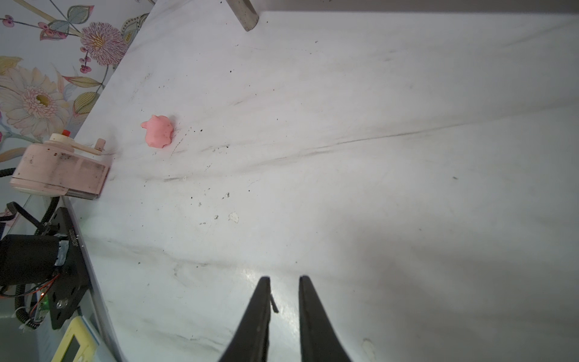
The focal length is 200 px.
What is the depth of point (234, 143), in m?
0.228
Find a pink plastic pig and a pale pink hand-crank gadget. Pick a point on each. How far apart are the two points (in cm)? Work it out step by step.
Pink plastic pig: pixel (157, 126), depth ~ 27.3 cm
Pale pink hand-crank gadget: pixel (53, 172), depth ~ 28.6 cm
Offset in the image plane ~ 16.7 cm
Depth offset = 28.6 - 27.3 = 1.3 cm
Total distance = sqrt(offset in the image plane**2 + depth offset**2) = sqrt(16.7**2 + 1.3**2) = 16.8 cm
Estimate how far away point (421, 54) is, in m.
0.162
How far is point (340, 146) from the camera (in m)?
0.170
